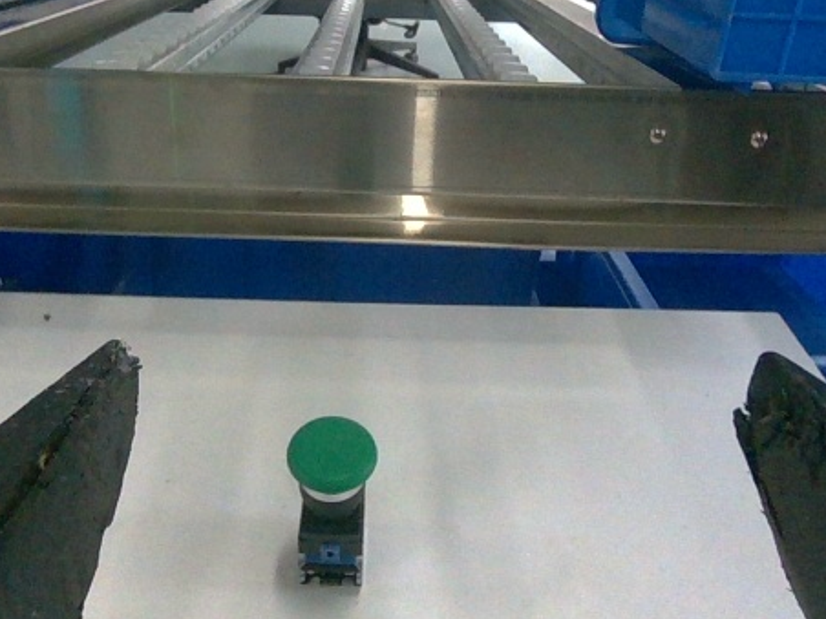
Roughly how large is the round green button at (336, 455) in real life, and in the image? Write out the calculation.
True span ≈ 3.8 cm
Endpoints: (287, 455), (377, 455)
Span in the image = 377 − 287 = 90 px
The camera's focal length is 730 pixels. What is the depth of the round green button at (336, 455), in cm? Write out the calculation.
Depth = focal length × true span / span in the image = 730 × 3.8 / 90 = 30.8 cm
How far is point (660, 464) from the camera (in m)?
0.400
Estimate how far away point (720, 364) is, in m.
0.471
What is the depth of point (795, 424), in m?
0.088
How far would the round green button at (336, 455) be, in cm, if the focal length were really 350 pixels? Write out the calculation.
Depth = focal length × true span / span in the image = 350 × 3.8 / 90 = 14.8 cm
